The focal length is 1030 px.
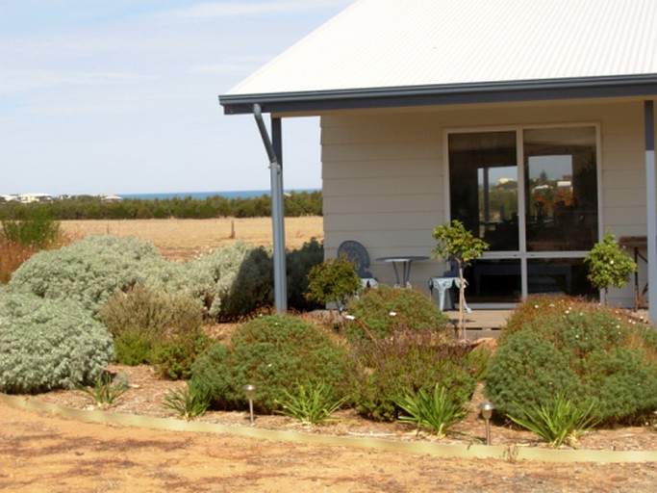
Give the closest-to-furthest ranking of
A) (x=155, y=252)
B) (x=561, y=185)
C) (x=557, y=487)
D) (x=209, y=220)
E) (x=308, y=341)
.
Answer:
(x=557, y=487) → (x=308, y=341) → (x=561, y=185) → (x=155, y=252) → (x=209, y=220)

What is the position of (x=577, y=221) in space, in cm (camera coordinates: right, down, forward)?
(299, -29, 1231)

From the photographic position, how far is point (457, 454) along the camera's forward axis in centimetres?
674

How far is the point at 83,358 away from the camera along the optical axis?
9.07 m

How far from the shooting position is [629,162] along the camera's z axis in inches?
478

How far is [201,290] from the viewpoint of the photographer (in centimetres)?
1381

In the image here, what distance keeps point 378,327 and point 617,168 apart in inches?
163

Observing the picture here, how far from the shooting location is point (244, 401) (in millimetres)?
8195

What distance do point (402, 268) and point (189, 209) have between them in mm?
47891

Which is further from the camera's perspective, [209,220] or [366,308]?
[209,220]

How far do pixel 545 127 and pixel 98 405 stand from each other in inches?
258

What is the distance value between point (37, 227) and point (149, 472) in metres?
11.3

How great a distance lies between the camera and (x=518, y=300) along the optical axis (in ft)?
40.7

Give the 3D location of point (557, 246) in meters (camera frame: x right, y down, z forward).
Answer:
(2.75, 0.01, 12.34)

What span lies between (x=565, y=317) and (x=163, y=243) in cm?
2856

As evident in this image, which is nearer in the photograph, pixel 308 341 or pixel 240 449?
pixel 240 449

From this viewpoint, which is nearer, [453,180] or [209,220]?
[453,180]

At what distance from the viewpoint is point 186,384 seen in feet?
30.9

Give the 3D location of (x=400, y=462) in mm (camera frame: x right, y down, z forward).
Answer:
(466, 1394, 6629)

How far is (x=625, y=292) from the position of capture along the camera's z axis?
12.2m

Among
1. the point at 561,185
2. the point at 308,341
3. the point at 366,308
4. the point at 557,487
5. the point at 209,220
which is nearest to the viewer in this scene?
the point at 557,487

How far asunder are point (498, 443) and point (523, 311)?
2873mm

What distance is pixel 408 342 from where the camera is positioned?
8.52 meters
